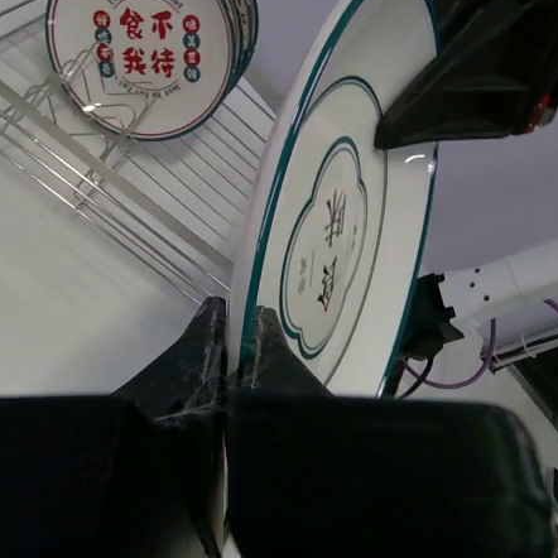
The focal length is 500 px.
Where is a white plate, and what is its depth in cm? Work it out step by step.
Location: (155, 11)
Edge pixels: (48, 46), (239, 46)
Apparent span = 239 − 48 = 191 px
Actual span ≈ 20.2 cm
Distance from the camera = focal length × actual span / apparent span = 500 × 20.2 / 191 = 52.9 cm
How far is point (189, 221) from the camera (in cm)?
58.9
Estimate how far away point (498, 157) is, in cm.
76.8
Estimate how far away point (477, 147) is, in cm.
77.3
